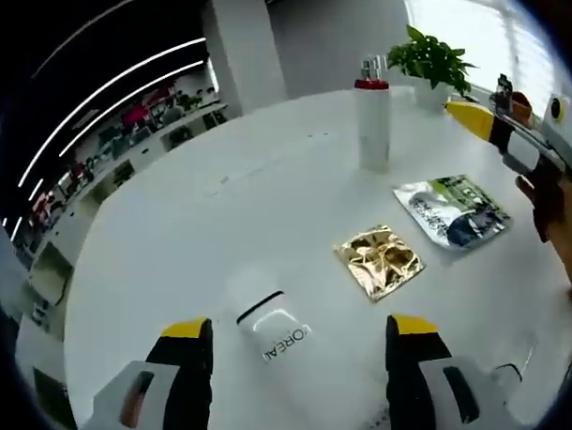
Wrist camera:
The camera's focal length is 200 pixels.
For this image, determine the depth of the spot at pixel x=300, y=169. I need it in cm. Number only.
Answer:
31.4
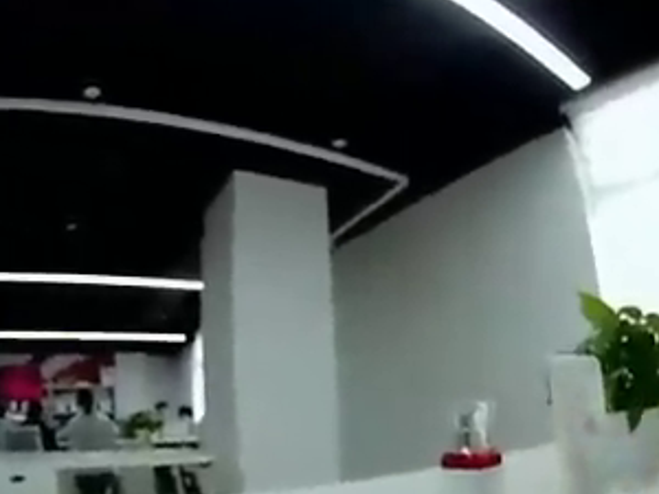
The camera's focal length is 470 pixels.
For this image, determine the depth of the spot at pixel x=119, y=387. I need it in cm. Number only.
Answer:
436.0
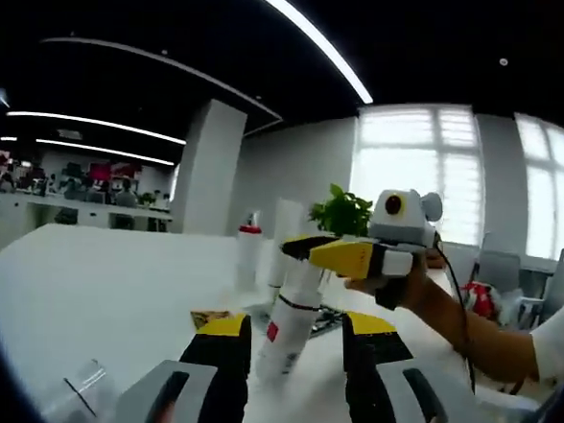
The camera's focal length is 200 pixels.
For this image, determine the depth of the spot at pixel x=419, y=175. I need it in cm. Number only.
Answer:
198.7
